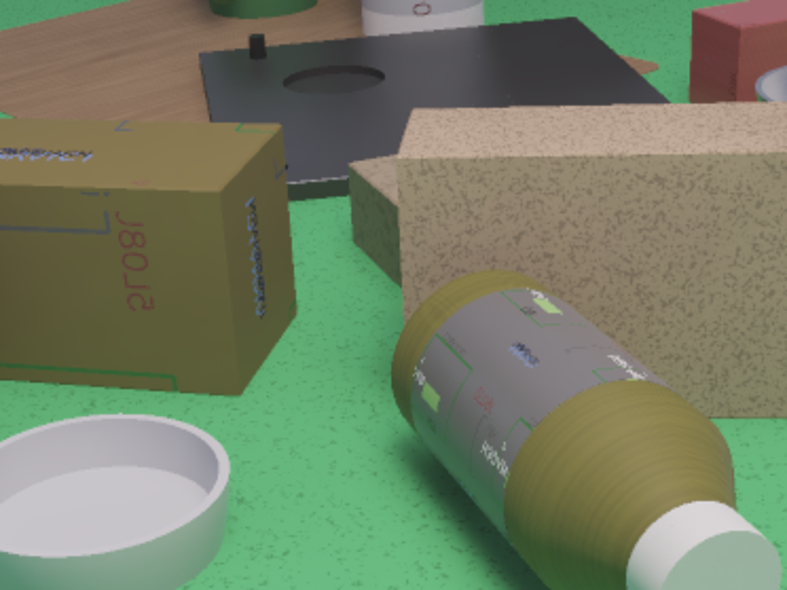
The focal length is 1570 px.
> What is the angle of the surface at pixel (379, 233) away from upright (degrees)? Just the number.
0
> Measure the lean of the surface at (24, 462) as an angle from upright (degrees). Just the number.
8
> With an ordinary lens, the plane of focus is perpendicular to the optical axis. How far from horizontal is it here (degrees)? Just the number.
66
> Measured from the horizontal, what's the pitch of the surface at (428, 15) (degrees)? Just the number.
89
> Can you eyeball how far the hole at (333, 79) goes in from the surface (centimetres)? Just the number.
0.4
